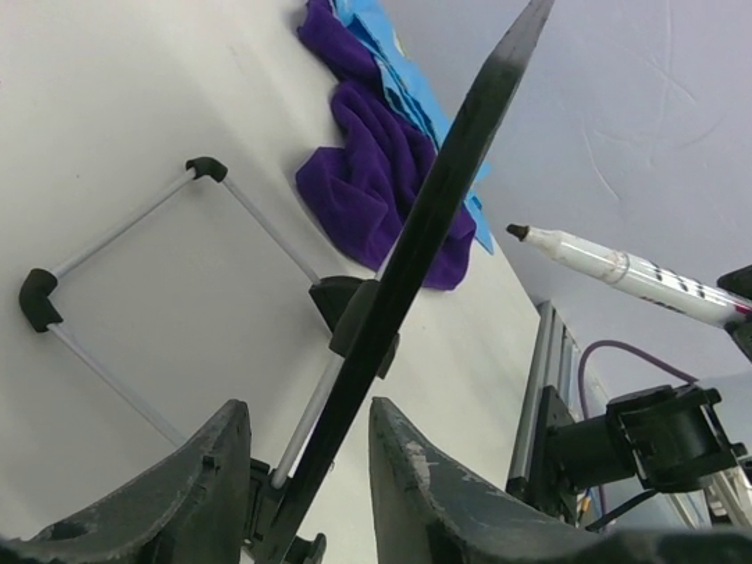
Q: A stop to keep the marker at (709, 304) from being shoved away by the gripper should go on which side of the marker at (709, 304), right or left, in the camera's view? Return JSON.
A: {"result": "right"}
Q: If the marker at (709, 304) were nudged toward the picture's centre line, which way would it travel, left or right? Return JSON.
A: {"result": "left"}
